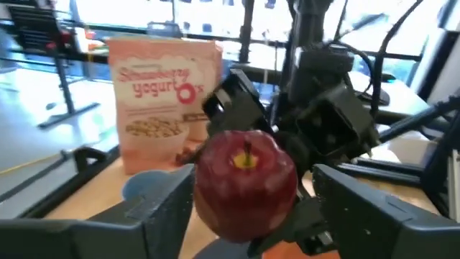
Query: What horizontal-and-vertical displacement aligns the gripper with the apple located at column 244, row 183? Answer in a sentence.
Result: Shift 4 millimetres to the left and 12 millimetres down.
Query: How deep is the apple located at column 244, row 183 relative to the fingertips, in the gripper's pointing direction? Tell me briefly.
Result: Close to 10 millimetres.
